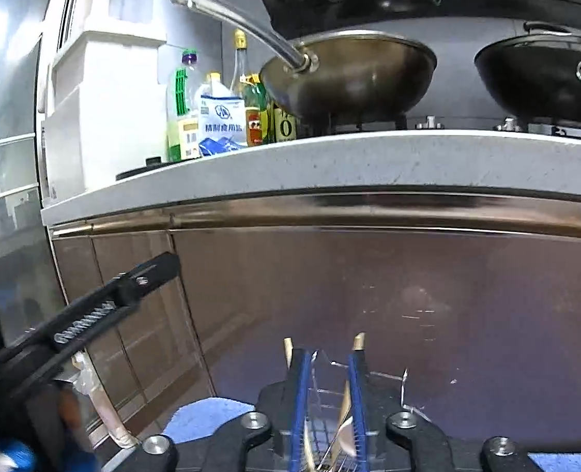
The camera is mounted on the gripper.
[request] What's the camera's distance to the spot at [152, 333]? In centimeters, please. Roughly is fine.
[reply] ~49 cm
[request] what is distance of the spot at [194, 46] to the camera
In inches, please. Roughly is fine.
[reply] ~32 in
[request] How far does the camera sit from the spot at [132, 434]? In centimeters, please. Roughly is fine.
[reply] ~76 cm
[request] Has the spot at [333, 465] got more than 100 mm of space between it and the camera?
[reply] yes
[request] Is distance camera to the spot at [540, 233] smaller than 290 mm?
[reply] yes
